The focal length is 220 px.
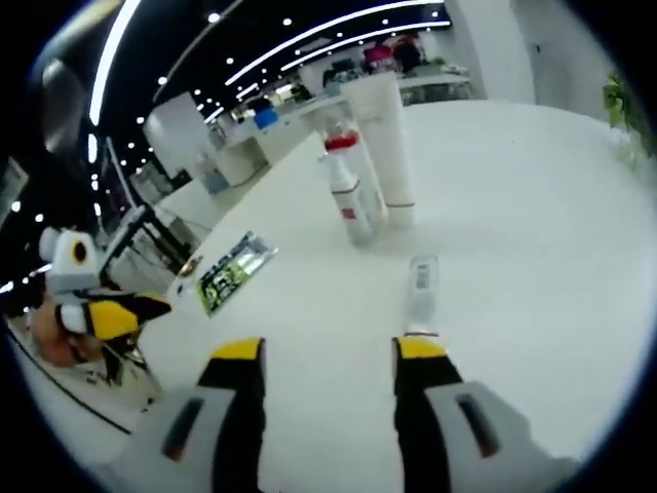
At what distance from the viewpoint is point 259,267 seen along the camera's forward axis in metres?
0.325

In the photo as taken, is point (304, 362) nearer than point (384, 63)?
Yes

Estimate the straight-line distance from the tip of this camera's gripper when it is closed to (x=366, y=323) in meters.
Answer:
0.075

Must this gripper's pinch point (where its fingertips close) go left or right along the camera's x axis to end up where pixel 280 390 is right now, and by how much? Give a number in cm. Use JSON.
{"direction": "left", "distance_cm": 5.9}

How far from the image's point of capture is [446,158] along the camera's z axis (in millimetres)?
352

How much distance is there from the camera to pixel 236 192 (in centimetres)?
321.6

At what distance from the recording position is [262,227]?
1.370 feet

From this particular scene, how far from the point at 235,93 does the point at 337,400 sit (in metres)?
5.806

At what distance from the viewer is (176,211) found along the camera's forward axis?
5.046ft

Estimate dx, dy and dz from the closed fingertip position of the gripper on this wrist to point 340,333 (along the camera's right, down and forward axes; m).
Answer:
(-0.001, 0.032, 0.071)

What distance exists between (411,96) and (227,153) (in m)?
2.968

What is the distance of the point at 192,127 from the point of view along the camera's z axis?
3154 mm

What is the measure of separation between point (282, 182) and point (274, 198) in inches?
3.43

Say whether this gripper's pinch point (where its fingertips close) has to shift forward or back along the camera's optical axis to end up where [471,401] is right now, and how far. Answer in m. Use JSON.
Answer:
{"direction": "back", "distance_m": 0.080}

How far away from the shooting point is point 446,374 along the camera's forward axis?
0.068m

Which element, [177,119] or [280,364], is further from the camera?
[177,119]

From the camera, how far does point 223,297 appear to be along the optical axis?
0.302 m

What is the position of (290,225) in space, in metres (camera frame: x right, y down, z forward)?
(-0.072, -0.033, 0.381)

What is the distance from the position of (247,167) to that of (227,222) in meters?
3.326

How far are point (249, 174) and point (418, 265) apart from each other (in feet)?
12.350

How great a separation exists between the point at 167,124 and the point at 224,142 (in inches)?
54.31

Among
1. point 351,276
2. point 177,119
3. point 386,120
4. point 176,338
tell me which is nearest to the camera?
point 386,120

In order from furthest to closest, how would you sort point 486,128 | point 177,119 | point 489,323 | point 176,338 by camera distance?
point 177,119 → point 486,128 → point 176,338 → point 489,323

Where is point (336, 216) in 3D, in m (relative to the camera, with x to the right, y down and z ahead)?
(0.010, -0.045, 0.346)

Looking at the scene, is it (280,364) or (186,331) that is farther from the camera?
(186,331)

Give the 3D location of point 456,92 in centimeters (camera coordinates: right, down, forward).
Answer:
(175.0, -209.2, 204.1)

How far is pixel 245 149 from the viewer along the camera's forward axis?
3253 millimetres
